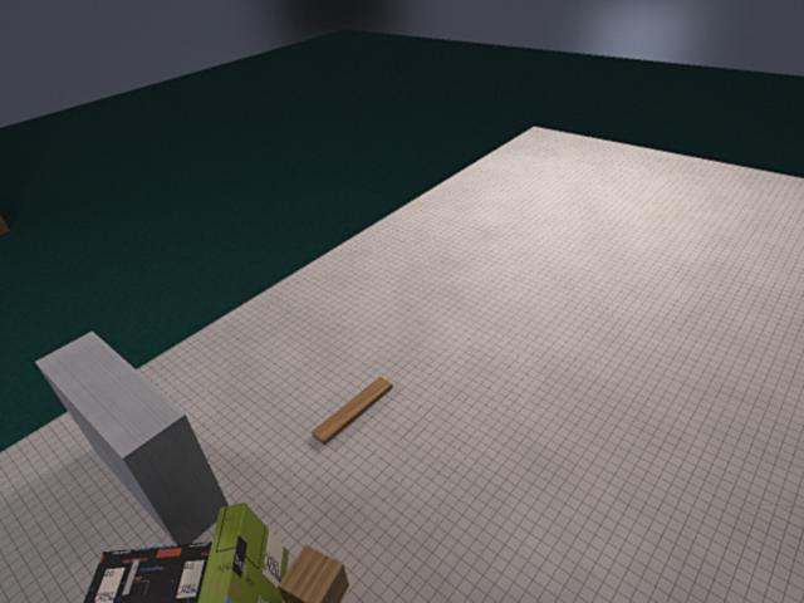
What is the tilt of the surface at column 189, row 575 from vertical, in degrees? About 90 degrees.
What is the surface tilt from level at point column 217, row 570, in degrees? About 13 degrees.
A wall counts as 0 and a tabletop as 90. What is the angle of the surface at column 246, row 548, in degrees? About 13 degrees.
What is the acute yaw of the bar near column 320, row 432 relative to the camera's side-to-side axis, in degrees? About 47 degrees.
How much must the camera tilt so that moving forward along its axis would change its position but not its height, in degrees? About 37 degrees.
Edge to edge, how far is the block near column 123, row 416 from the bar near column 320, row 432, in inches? About 3.6 inches.
